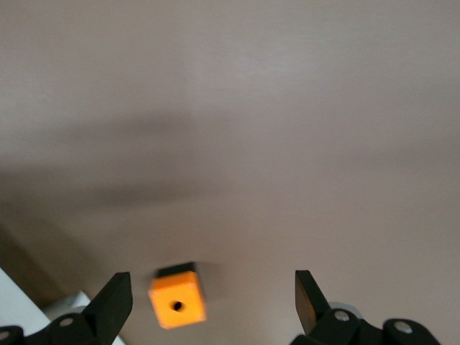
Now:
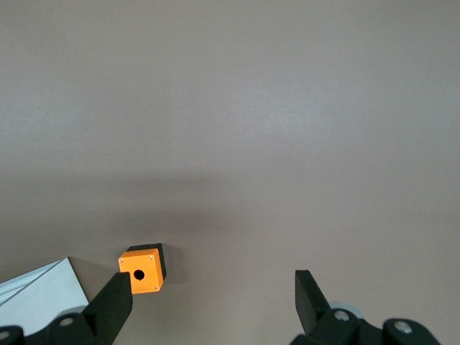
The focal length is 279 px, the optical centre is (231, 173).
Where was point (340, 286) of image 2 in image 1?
[394, 279]
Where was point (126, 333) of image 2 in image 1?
out of view
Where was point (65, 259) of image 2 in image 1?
[80, 293]
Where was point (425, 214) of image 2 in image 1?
out of view
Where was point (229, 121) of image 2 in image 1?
[265, 109]
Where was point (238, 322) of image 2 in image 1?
[285, 328]
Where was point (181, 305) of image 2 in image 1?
[222, 321]
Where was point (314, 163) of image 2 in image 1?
[369, 150]
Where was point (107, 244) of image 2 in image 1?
[128, 270]
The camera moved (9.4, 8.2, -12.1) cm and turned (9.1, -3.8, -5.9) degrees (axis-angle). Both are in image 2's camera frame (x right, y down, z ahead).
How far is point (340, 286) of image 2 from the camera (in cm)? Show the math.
Match in image 1: (394, 279)
Lens distortion: small
With the camera's turn undone = (394, 279) rotated by (-9.1, 3.8, 5.9) degrees = (419, 360)
Shift in x = 419 - 340 = 79 px
Pixels from centre = 419 - 231 = 188 px
Depth = (focal length × move right - pixels from centre × move ahead) / shift = (279 × 9.4 - 188 × (-12.1)) / 79 = (2622.6 - (-2274.8)) / 79 = 4897.4 / 79 = 62.0 cm
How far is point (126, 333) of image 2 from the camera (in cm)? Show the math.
Match in image 1: out of view, so can't triangulate
Estimated depth ≈ 63.2 cm
